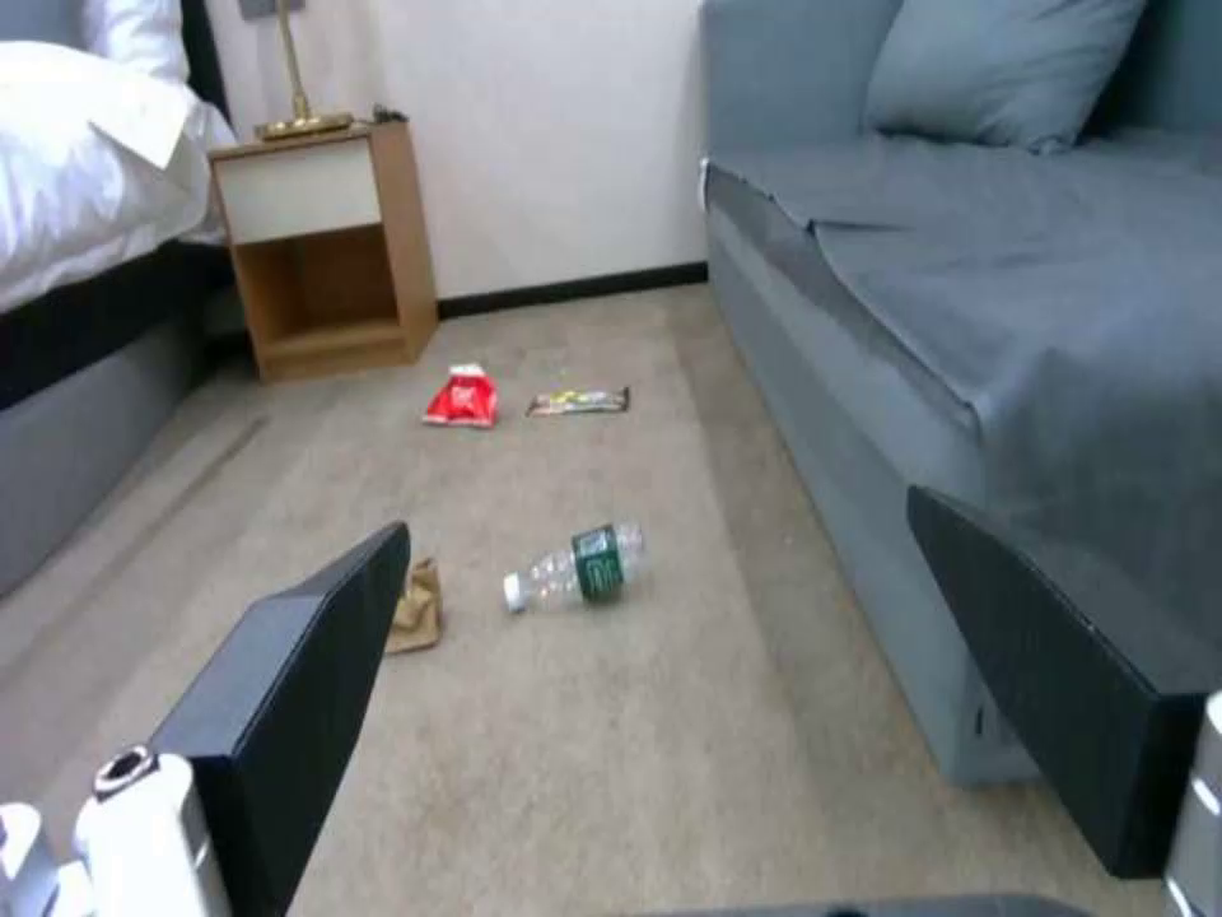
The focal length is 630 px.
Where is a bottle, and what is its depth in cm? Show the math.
Position in the image: (605, 558)
Endpoints: (505, 597), (643, 551)
Apparent span = √((643 - 505)² + (597 - 551)²) = 145 px
Real span ≈ 17.5 cm
Depth = focal length × real span / apparent span = 630 × 17.5 / 145 = 76.0 cm
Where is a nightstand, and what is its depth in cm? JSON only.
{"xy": [325, 214], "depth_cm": 149.2}
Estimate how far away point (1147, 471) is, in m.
0.364
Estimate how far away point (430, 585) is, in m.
0.755
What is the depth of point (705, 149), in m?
1.639
